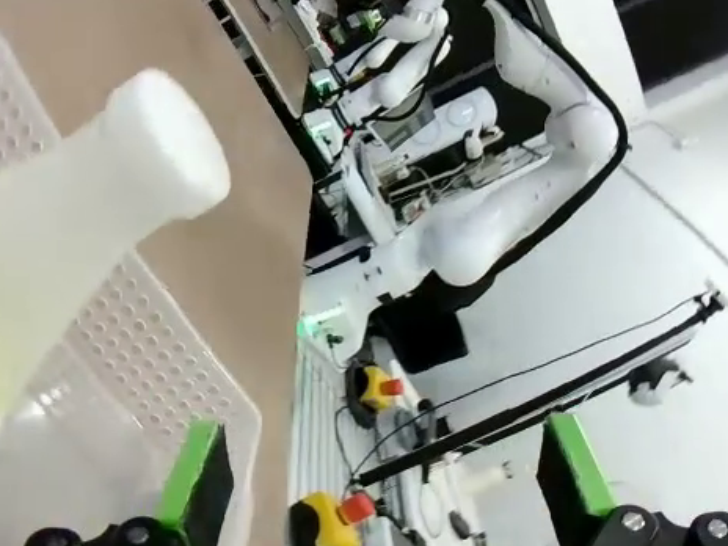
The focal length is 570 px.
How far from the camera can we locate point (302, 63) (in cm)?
250.0

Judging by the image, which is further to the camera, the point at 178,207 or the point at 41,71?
the point at 41,71

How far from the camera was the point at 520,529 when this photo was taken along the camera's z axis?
8.542 ft

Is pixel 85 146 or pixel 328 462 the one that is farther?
pixel 328 462

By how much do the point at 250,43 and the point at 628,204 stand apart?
132.82 inches

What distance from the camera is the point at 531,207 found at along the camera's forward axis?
1.002 m

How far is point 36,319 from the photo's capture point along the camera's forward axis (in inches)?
7.68

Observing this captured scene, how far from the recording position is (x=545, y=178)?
1.001 m

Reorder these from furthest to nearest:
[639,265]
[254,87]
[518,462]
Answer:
[639,265], [518,462], [254,87]

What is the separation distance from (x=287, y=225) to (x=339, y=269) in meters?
0.262

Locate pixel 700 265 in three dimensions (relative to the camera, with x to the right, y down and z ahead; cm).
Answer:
(220.3, -4.7, 327.2)

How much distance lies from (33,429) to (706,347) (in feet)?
10.985

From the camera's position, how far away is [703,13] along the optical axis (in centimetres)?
448.5

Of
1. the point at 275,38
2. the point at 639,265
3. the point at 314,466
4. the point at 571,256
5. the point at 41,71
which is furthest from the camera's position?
the point at 571,256

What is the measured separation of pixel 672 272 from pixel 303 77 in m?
2.634

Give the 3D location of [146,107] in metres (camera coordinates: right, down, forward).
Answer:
(-0.069, -0.052, 0.165)

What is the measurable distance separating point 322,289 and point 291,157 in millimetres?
266

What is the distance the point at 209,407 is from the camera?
34.8 cm

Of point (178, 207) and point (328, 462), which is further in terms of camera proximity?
point (328, 462)

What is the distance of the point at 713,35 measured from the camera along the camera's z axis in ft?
15.163

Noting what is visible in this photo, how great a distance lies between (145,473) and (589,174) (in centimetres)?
88.8

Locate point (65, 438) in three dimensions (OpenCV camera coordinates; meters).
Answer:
(-0.171, 0.094, 0.283)

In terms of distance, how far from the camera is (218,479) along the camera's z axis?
0.127 m
